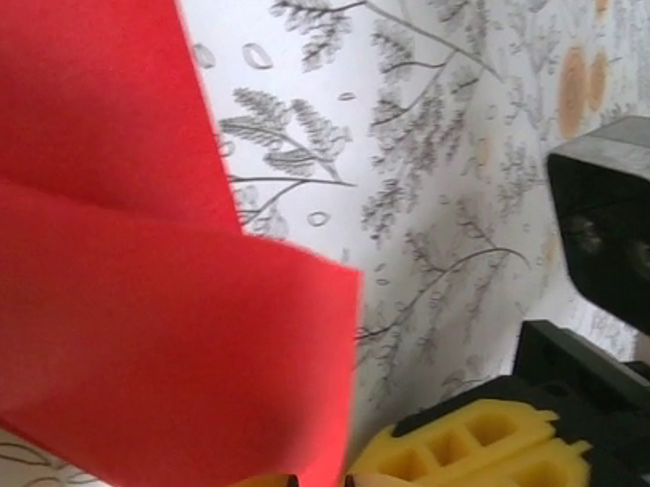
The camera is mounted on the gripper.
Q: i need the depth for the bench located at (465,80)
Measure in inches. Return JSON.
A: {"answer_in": 7.3}
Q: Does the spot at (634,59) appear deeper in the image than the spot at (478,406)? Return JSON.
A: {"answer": true}
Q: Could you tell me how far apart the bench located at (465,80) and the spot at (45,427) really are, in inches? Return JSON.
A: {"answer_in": 5.8}
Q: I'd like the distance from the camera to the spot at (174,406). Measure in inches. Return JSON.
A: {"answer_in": 3.6}
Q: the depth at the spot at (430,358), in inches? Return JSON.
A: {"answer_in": 7.5}
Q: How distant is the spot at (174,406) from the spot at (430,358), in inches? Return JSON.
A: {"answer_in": 4.5}
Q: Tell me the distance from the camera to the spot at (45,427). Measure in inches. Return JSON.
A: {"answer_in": 3.3}
